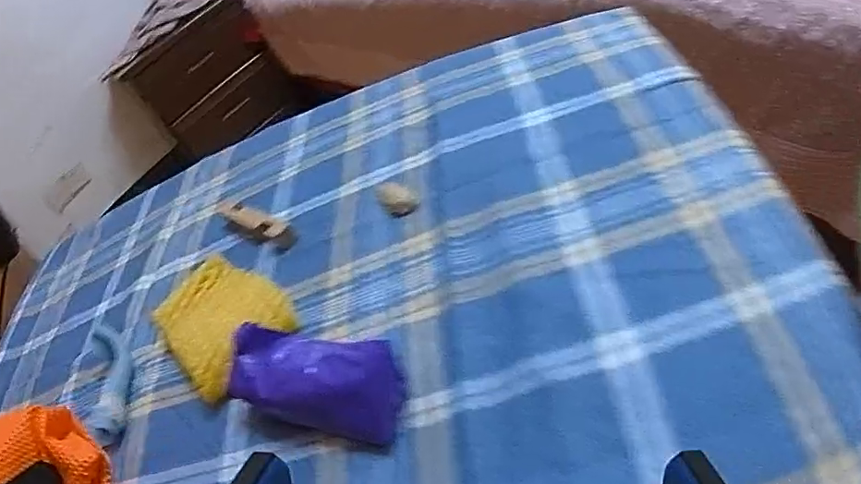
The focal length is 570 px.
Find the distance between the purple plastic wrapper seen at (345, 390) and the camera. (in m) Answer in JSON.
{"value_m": 0.18}
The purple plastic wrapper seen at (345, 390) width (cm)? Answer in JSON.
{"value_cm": 3}
